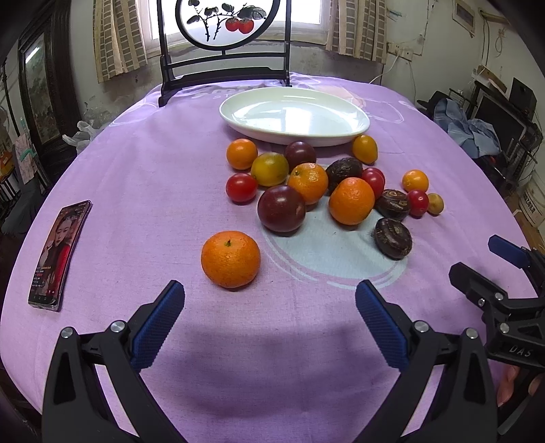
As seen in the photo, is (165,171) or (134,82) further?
(134,82)

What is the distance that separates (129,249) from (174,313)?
12.2cm

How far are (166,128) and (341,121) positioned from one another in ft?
1.07

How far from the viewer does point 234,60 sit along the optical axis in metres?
0.88

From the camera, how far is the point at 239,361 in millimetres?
120

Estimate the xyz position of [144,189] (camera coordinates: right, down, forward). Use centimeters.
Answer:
(-15.6, -4.4, 22.6)

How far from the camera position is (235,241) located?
0.15 metres

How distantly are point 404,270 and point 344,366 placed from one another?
4.04 inches

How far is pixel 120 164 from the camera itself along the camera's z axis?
262 mm

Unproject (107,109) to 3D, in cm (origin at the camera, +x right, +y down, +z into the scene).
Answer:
(-109.9, -78.0, 94.3)

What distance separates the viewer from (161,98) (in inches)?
17.36

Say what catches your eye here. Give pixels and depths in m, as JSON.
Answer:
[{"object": "counter", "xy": [136, 177], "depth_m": 0.241}]

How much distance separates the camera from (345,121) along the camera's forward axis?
34.0 centimetres

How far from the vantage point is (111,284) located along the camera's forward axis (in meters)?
0.15

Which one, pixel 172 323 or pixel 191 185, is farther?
pixel 191 185

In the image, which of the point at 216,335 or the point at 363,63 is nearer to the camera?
the point at 216,335

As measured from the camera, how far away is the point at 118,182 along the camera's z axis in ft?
0.78

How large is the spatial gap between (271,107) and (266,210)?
11.66 inches
